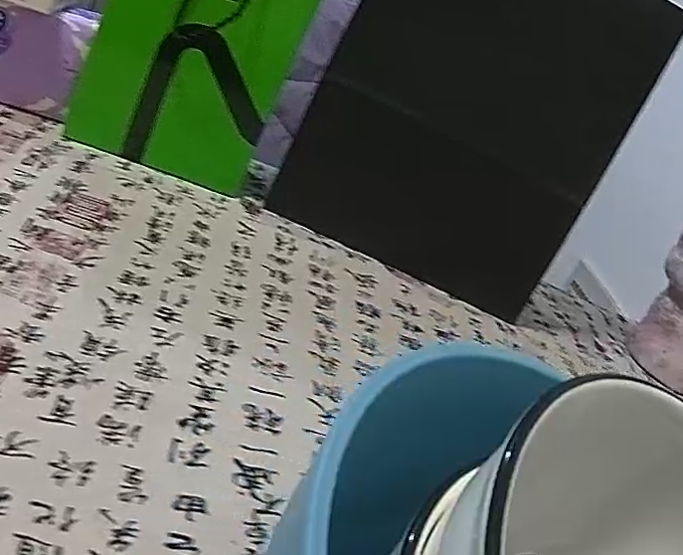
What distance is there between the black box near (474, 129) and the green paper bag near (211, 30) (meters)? 0.241 m
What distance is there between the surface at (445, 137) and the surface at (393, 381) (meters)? 0.517 m
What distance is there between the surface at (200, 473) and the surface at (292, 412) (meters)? 0.088 m
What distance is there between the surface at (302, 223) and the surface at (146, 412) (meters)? 0.341 m
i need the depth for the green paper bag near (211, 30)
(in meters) 0.607 m
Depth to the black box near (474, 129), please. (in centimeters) 62.8 cm
